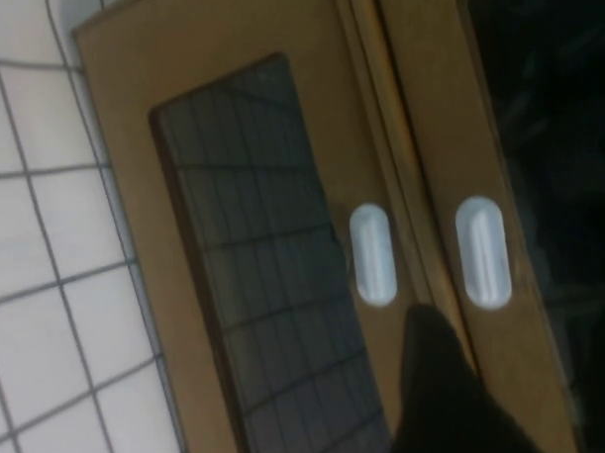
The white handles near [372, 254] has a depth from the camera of 24 centimeters.
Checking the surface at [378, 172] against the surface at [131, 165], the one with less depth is the surface at [378, 172].
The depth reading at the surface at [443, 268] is 23 centimeters.
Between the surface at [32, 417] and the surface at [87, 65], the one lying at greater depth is the surface at [87, 65].
